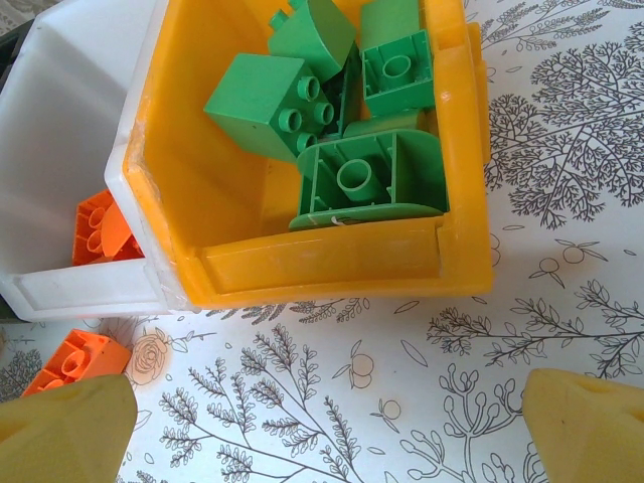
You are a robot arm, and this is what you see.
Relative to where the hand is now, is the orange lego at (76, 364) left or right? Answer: Left.
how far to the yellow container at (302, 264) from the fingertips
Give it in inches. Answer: Approximately 2.2 inches.
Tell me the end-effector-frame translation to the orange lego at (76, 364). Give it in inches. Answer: Left by 4.9 inches; down by 2.7 inches; forward by 3.2 inches.
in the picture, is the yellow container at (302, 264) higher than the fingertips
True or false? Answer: True.
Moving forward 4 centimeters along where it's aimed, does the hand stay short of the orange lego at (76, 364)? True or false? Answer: True
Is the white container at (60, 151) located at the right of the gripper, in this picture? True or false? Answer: False
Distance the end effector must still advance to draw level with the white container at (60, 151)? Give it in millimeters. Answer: Approximately 168 millimeters.
